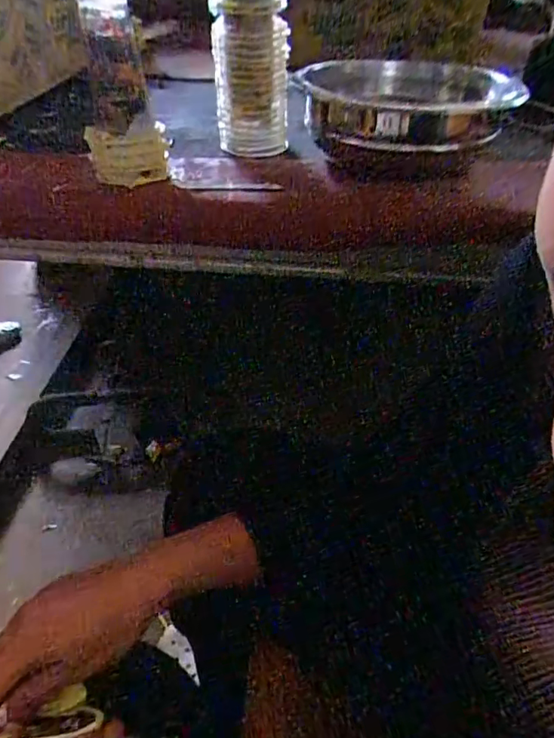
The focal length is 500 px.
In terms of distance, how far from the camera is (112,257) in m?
0.535

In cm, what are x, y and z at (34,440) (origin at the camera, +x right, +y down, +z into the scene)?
(-51.5, 15.1, 105.2)

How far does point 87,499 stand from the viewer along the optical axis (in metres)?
0.995

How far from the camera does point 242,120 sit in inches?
20.87

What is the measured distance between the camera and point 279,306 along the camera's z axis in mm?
562

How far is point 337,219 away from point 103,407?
76.3cm

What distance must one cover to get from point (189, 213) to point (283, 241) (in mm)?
97

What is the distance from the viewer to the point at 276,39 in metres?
0.490

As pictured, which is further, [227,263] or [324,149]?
[227,263]

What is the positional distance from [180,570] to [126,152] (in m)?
0.645

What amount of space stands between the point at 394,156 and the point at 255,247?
158mm

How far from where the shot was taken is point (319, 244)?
0.512 m

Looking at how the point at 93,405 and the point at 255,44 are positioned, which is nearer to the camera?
the point at 255,44

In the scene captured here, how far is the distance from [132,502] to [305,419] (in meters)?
0.541

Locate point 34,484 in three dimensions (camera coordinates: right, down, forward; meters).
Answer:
(-0.493, 0.234, 1.008)

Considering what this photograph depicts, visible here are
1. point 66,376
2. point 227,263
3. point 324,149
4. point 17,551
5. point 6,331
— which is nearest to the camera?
point 324,149

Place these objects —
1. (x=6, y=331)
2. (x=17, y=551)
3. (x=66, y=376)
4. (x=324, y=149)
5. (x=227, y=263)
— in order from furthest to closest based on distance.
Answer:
1. (x=6, y=331)
2. (x=66, y=376)
3. (x=17, y=551)
4. (x=227, y=263)
5. (x=324, y=149)

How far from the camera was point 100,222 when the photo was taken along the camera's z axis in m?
0.506

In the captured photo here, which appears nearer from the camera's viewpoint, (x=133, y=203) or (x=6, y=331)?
(x=133, y=203)

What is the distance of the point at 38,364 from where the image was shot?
1.314m

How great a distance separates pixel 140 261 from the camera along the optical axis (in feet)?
1.755

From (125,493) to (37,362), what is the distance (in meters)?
0.527

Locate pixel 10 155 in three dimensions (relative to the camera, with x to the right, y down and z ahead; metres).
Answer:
(-0.301, -0.241, 0.560)
